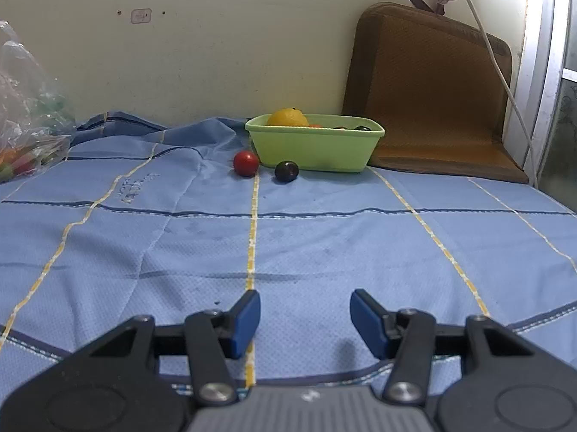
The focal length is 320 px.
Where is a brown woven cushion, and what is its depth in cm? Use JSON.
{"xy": [422, 74], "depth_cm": 48.8}
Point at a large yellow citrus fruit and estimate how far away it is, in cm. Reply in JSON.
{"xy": [286, 117], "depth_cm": 44.4}
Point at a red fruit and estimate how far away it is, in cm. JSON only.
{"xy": [246, 163], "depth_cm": 34.1}
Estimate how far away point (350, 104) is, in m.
0.510
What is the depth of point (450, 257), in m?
0.241
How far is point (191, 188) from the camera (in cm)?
30.6
